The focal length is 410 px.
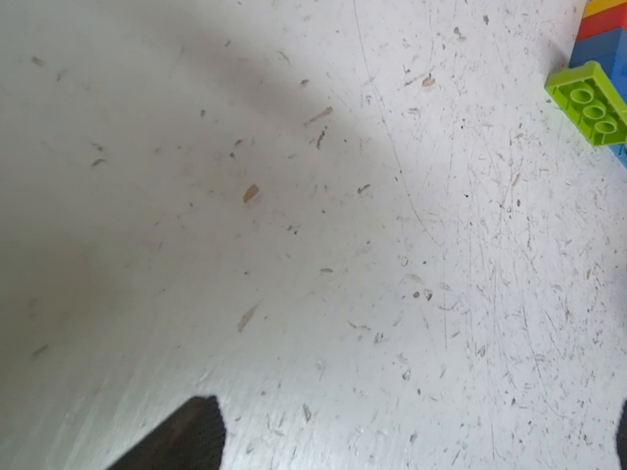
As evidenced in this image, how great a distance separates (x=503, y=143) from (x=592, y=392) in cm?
17.2

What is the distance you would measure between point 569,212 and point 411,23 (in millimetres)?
151

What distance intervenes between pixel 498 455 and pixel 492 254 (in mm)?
98

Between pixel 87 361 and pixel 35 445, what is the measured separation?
0.067 ft

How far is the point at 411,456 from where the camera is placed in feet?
0.61

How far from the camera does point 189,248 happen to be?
14.4cm

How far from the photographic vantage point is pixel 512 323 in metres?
0.21

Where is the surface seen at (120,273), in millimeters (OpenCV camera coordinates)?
(-52, 9, 137)

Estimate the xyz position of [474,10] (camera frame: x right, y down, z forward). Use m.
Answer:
(0.081, -0.108, 0.187)

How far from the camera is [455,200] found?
0.19 metres

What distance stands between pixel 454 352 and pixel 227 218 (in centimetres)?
12.0

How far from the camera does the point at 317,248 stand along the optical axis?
0.16 meters

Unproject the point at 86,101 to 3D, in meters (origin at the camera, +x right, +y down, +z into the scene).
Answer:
(-0.060, -0.036, 0.131)

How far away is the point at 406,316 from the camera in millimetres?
180

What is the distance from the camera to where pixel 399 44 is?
0.17 m

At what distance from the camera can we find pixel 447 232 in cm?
18.7

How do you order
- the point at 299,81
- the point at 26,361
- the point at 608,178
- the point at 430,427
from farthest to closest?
1. the point at 608,178
2. the point at 430,427
3. the point at 299,81
4. the point at 26,361

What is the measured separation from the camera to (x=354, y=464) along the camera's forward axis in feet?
0.57

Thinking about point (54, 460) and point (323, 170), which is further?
point (323, 170)

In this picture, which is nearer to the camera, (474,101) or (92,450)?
(92,450)

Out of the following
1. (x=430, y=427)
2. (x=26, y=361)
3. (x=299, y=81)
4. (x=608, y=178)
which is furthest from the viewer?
(x=608, y=178)

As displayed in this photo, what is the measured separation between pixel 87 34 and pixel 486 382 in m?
0.21

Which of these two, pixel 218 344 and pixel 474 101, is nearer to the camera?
pixel 218 344
